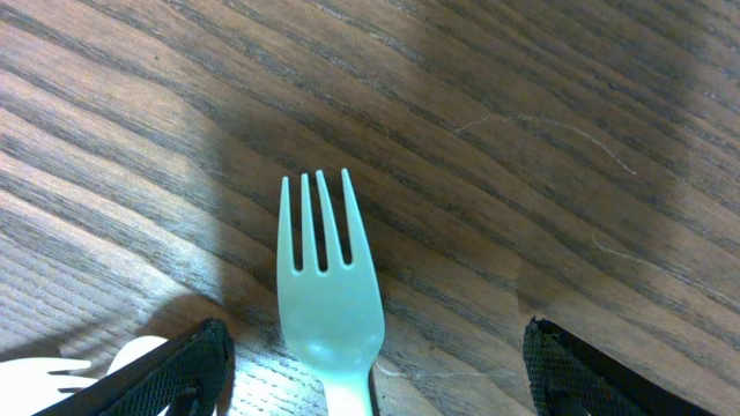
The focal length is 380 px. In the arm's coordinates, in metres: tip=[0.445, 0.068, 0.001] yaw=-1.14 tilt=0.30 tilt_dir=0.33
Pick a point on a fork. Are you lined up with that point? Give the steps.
Fork: pixel (332, 322)
Going straight down, the gripper lands at: (369, 340)
Offset right in the image ≈ -0.010 m
Offset up in the image ≈ 0.006 m
Image right, in the arm's axes = (cos(yaw), sin(yaw)) = (cos(-1.14), sin(-1.14)) = (0.418, -0.909)
Image up, in the arm's axes = (-sin(yaw), cos(yaw)) = (0.909, 0.418)
Move = offset right × image right + offset up × image up = -0.010 × (0.418, -0.909) + 0.006 × (0.909, 0.418) = (0.001, 0.012) m
New position = tip + move = (0.445, 0.068) + (0.001, 0.012) = (0.446, 0.080) m
Length of the move = √(0.001² + 0.012²) = 0.012 m
Lined up (within 0.02 m)? 0.012 < 0.02, so yes
